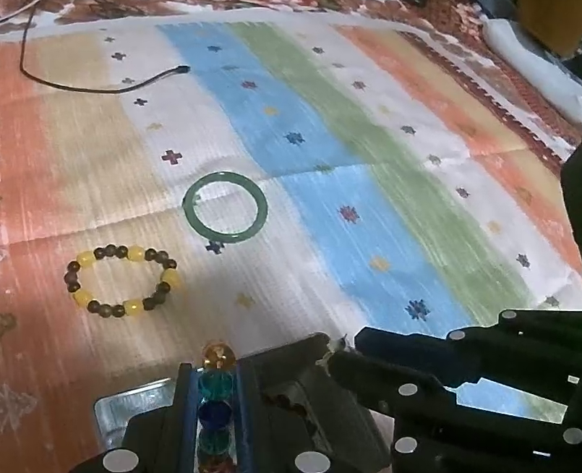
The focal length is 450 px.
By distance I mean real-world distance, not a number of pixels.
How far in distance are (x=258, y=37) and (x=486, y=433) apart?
687mm

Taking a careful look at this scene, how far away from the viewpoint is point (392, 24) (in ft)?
3.005

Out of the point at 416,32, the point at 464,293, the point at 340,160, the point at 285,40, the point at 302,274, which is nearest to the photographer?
the point at 302,274

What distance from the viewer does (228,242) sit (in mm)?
374

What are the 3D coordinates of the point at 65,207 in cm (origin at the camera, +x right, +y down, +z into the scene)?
(-19.5, -2.8, 35.3)

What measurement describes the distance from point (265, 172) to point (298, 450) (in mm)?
376

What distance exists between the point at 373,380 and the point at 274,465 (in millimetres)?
91

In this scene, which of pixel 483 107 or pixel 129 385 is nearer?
pixel 129 385

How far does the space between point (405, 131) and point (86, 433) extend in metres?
0.524

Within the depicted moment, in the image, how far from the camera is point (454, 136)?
62.5cm

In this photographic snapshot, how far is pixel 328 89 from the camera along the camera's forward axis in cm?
60.8

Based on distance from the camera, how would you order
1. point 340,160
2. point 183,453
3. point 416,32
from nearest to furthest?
point 183,453 < point 340,160 < point 416,32

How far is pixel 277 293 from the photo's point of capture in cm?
35.2

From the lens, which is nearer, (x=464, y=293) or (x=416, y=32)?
(x=464, y=293)

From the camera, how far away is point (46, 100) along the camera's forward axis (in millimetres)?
443

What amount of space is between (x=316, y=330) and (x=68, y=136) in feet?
1.035

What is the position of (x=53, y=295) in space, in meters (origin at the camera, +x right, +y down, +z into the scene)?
(-0.175, 0.042, 0.294)

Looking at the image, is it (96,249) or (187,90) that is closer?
(96,249)

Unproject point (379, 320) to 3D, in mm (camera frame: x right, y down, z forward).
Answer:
(75, 67, 359)

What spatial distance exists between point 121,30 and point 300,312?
0.525 m

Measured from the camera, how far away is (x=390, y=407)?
0.488ft

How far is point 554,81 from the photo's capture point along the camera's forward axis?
2.936 ft

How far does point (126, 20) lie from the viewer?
62.7 cm
